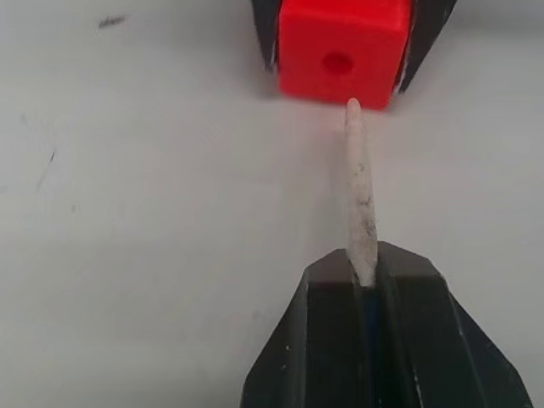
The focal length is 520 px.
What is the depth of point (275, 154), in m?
0.137
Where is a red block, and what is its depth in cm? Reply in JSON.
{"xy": [346, 11], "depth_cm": 11.8}
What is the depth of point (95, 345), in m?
0.113
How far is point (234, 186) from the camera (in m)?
0.132
